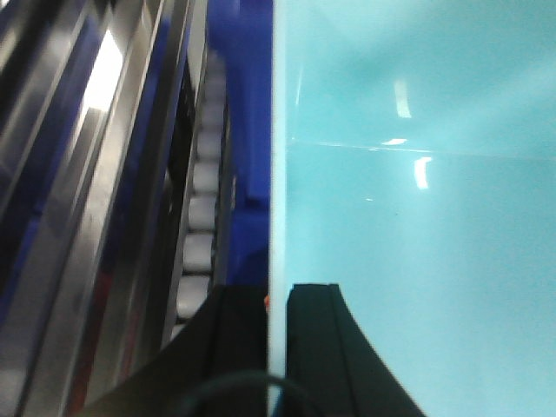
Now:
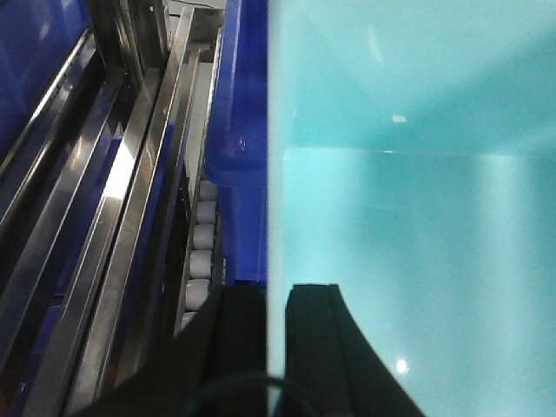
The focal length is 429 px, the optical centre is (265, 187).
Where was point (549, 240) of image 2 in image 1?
out of view
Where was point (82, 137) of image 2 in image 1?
[59, 25]
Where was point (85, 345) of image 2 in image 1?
[64, 272]
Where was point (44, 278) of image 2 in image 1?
[17, 191]
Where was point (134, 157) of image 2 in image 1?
[123, 48]
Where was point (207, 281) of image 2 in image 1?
[214, 198]
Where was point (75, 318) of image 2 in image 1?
[52, 239]
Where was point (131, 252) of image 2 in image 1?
[120, 161]
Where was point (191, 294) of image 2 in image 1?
[195, 213]
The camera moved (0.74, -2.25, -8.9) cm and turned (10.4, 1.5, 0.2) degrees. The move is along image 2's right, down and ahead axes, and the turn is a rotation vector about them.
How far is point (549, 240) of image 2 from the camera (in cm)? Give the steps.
Same point in image 1: out of view, so can't triangulate
Depth by eye ≈ 21.8 cm
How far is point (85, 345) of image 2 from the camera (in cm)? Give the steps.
Same point in image 1: (64, 272)
Lens distortion: small
Without the rotation = (64, 272) rotated by (-10.4, -1.5, -0.2) degrees = (39, 359)
Shift in x = 39 − 85 = -46 px
Pixels from centre = 39 − 265 = -226 px
Depth = (focal length × move right − pixels from centre × move ahead) / shift = (429 × 0.74 − (-226) × (-8.9)) / (-46) = (317.46 − 2011.4) / (-46) = -1693.94 / (-46) = 36.8 cm
